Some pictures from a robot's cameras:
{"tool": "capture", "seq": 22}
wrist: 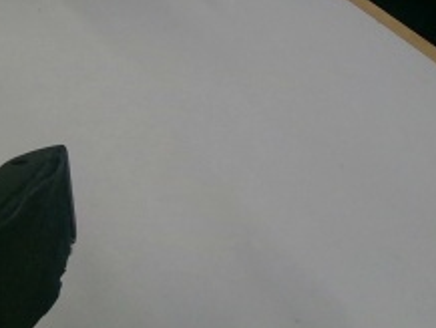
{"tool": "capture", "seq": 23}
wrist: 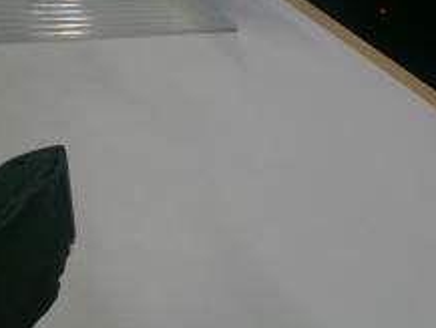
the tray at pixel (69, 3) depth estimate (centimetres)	35
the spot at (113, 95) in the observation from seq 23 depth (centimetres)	28
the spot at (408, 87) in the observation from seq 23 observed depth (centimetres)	49
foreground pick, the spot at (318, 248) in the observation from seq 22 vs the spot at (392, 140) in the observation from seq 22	spot at (318, 248) in the observation from seq 22
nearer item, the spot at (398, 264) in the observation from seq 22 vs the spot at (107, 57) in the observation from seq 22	spot at (398, 264) in the observation from seq 22
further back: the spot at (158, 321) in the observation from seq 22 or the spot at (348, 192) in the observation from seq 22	spot at (348, 192) in the observation from seq 22
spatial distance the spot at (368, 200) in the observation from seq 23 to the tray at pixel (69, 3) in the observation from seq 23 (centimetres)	28
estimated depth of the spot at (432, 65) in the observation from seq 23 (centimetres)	167
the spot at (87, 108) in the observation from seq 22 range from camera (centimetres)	22
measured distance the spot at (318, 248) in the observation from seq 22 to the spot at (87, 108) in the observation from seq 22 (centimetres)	13
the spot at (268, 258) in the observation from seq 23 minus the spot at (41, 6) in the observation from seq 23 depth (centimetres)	-10
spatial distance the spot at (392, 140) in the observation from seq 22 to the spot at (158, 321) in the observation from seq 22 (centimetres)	20
